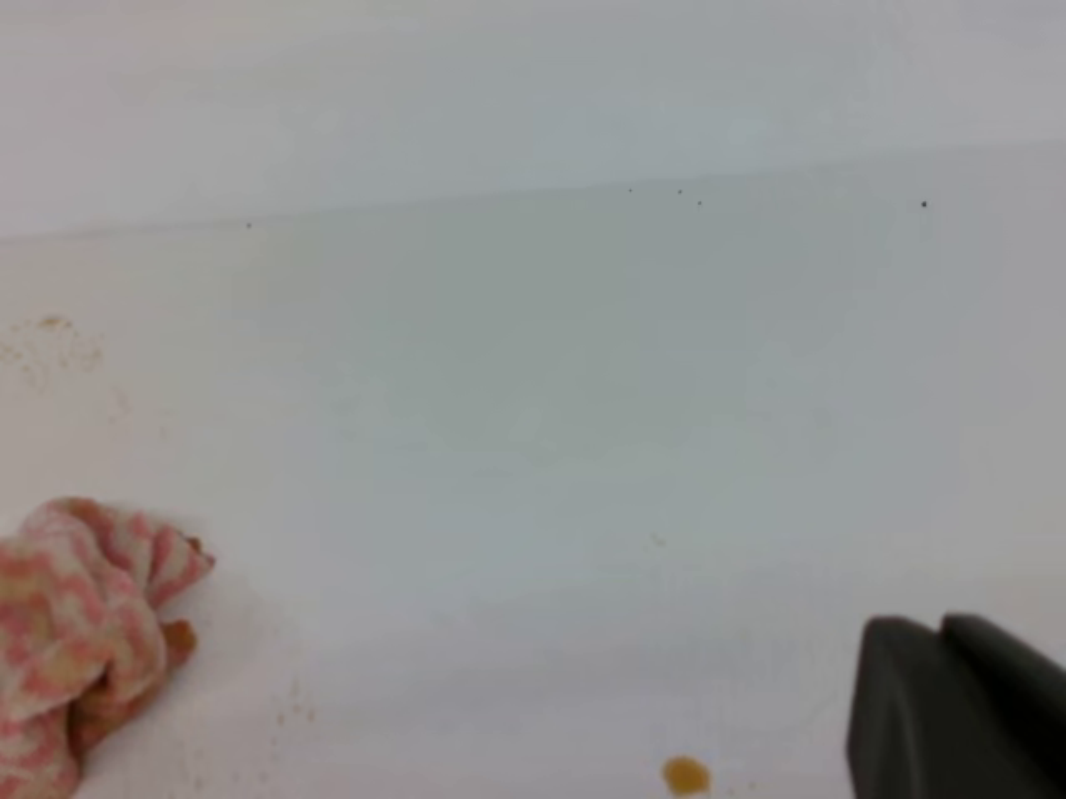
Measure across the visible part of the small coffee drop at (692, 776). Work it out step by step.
Actual span ≈ 1.4 cm
Edge pixels: (662, 776), (710, 776)
Span in pixels = 710 − 662 = 48 px
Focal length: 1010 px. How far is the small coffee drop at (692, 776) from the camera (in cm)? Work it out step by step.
Distance = focal length × actual span / span in pixels = 1010 × 1.4 / 48 = 29.5 cm
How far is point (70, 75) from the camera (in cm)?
53.4
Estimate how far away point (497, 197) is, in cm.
59.6
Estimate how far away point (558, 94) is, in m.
0.57
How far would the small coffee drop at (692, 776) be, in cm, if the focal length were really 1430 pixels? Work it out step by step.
Distance = focal length × actual span / span in pixels = 1430 × 1.4 / 48 = 41.7 cm
